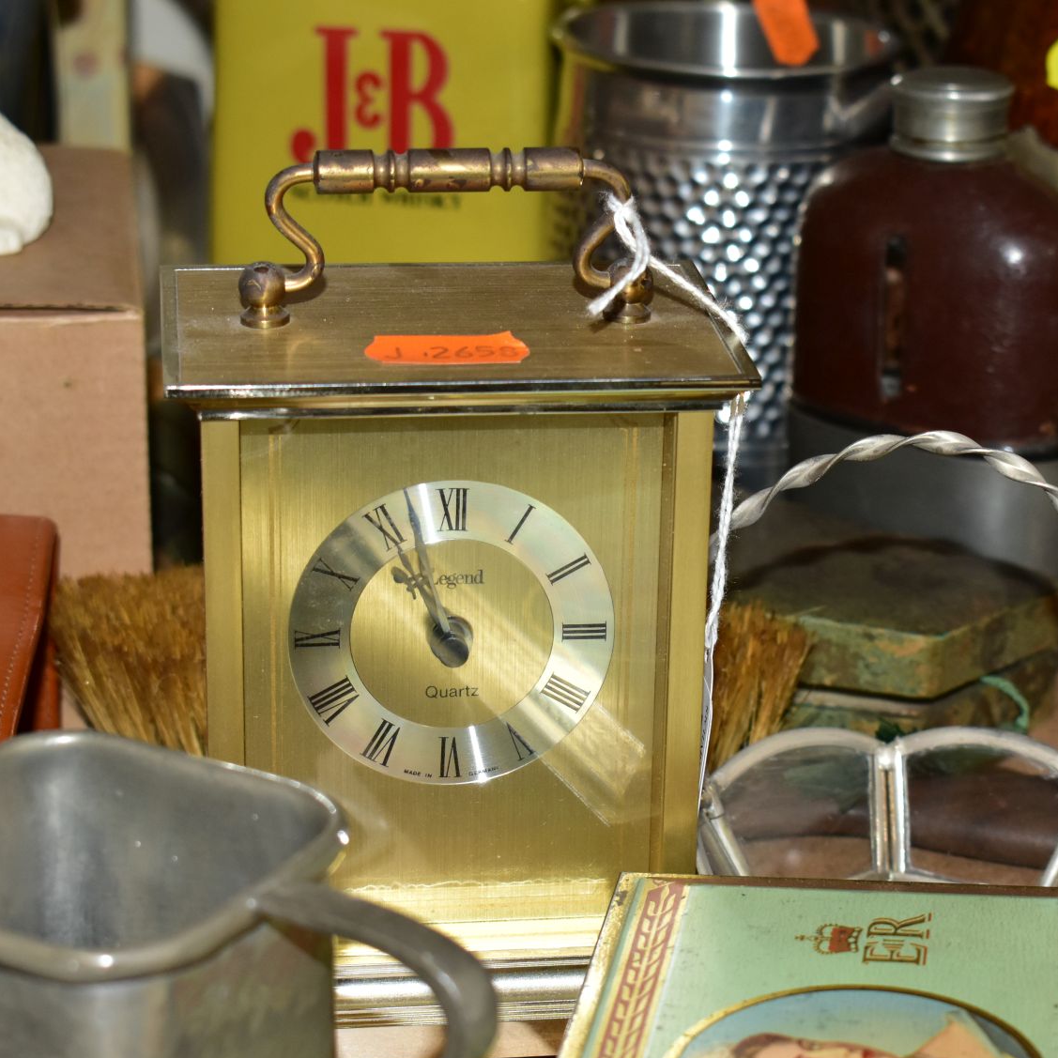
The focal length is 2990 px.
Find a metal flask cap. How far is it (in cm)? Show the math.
Pixel: (950, 114)
Edges: (895, 118), (1011, 105)
Size in pixels = √((1011 − 895)² + (118 − 105)²) = 117 px
Physical size ≈ 2.9 cm
Distance from the camera = focal length × physical size / size in pixels = 2990 × 2.9 / 117 = 74.1 cm
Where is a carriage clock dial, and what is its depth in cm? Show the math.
Pixel: (452, 630)
Edges: (293, 671), (610, 593)
Size in pixels = √((610 − 293)² + (671 − 593)²) = 326 px
Physical size ≈ 6.1 cm
Distance from the camera = focal length × physical size / size in pixels = 2990 × 6.1 / 326 = 55.9 cm
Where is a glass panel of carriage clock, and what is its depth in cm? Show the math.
Pixel: (523, 672)
Edges: (416, 420), (533, 951)
Size in pixels = √((533 − 416)² + (951 − 420)²) = 544 px
Physical size ≈ 10.2 cm
Distance from the camera = focal length × physical size / size in pixels = 2990 × 10.2 / 544 = 56.1 cm
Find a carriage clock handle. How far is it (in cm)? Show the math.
Pixel: (435, 179)
Edges: (272, 223), (627, 196)
Size in pixels = √((627 − 272)² + (223 − 196)²) = 356 px
Physical size ≈ 6.4 cm
Distance from the camera = focal length × physical size / size in pixels = 2990 × 6.4 / 356 = 53.8 cm
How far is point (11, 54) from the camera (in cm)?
84.9
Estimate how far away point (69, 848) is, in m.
0.485
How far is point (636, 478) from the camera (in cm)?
55.3
